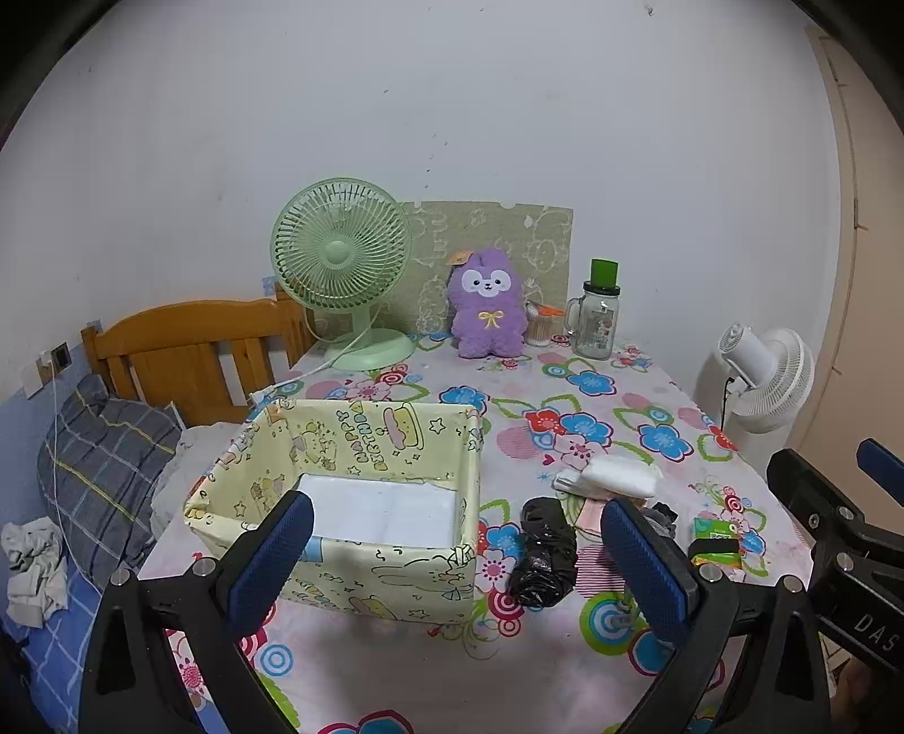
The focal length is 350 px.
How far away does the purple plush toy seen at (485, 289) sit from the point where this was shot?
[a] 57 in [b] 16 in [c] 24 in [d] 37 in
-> c
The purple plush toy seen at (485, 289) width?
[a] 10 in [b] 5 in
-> b
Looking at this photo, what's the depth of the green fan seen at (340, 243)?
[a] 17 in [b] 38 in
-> a
